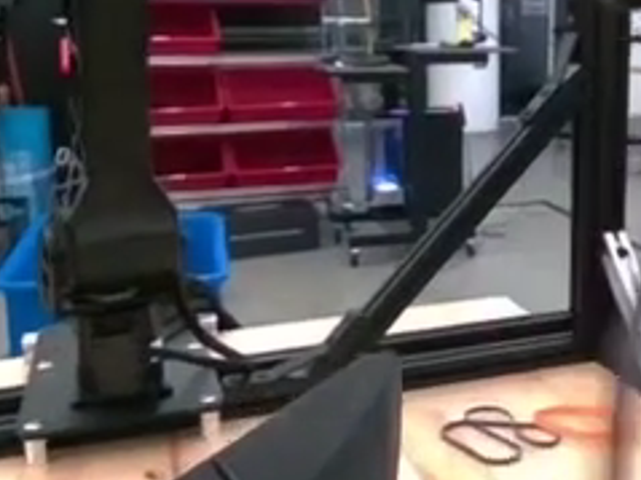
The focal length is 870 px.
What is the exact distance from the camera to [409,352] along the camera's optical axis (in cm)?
68.3

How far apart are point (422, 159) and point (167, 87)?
3.471ft

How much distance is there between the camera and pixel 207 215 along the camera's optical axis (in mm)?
2189

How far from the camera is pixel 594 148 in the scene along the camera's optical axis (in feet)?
2.103

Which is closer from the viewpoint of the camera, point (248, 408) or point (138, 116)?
point (138, 116)

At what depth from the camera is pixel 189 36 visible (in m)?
3.631

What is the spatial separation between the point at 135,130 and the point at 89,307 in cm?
12.4

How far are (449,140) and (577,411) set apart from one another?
3010 millimetres

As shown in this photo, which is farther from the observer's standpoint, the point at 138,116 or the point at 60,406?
the point at 60,406

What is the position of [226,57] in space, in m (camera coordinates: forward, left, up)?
(3.594, 0.349, 0.723)

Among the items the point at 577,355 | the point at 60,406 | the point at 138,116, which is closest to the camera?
the point at 138,116

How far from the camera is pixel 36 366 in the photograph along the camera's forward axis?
0.689 meters

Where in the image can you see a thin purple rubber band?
(628, 430)

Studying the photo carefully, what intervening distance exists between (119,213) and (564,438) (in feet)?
1.038

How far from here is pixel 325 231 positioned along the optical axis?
3.860 meters

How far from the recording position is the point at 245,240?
3.822m

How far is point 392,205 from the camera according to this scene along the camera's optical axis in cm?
369.3

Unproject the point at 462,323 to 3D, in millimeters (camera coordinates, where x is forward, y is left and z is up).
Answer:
(730, -122, -70)
